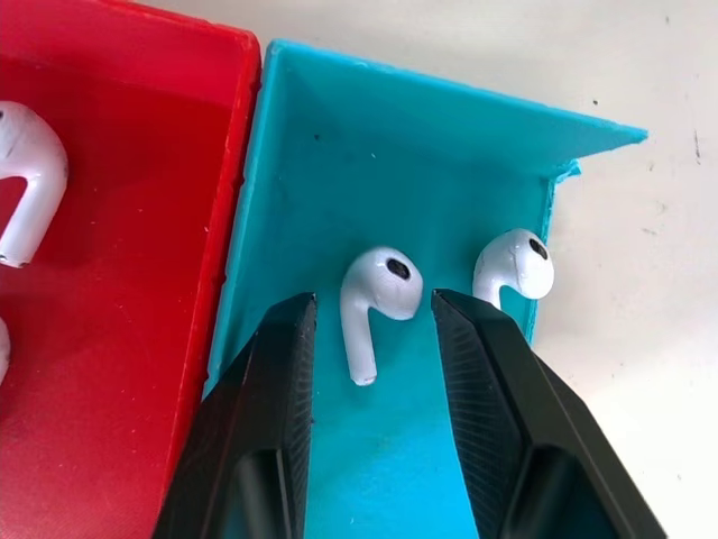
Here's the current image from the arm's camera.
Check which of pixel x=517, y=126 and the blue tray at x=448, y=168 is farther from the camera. The blue tray at x=448, y=168.
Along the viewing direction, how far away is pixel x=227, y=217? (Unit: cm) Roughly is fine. 9 cm.
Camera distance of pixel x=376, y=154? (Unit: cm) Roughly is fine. 13 cm.
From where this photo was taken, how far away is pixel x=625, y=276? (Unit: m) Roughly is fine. 0.14 m.
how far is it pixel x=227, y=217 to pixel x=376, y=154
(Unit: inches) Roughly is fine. 2 in.
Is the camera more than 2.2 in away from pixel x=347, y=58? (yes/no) Yes.
